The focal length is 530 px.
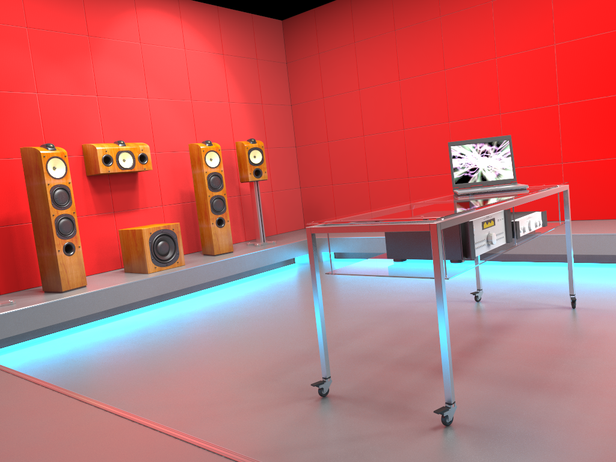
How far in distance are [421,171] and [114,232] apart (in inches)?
119

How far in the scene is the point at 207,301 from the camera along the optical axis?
13.6 feet

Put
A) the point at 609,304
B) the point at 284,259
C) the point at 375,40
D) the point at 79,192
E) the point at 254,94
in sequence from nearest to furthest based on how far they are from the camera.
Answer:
the point at 609,304
the point at 79,192
the point at 284,259
the point at 375,40
the point at 254,94

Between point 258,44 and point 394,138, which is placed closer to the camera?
point 394,138

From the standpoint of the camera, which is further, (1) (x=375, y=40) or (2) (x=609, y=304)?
(1) (x=375, y=40)

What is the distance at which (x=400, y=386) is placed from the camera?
2125mm

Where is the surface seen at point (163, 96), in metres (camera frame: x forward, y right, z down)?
(5.07, -1.37, -1.28)

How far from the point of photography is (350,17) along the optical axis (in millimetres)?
5733

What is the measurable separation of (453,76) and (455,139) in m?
0.59

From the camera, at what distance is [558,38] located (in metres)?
4.47

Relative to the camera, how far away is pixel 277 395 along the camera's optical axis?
7.12 feet

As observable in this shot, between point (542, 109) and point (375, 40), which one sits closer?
point (542, 109)

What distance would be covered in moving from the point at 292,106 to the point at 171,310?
333 centimetres

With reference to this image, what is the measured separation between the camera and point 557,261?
4163mm

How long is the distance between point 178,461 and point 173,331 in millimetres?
2195

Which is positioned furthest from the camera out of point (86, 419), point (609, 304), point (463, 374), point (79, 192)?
point (79, 192)

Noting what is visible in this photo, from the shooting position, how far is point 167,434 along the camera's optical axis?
137cm

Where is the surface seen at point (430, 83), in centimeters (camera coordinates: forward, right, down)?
(526, 121, -146)

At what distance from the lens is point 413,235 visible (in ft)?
6.92

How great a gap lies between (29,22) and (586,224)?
4.67m

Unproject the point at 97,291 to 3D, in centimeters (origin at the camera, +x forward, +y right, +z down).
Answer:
(369, -146, 42)

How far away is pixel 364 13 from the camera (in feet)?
18.4

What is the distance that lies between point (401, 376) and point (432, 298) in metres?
1.31
